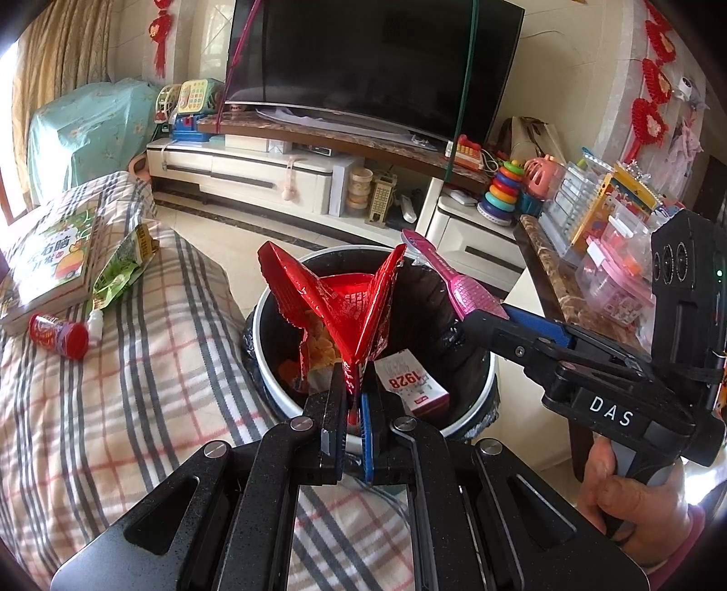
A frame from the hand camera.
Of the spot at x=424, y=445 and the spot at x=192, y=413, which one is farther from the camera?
the spot at x=192, y=413
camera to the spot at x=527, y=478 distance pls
50 mm
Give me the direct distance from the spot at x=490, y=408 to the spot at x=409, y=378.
93 mm
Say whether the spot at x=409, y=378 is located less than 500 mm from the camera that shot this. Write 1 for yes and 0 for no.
1
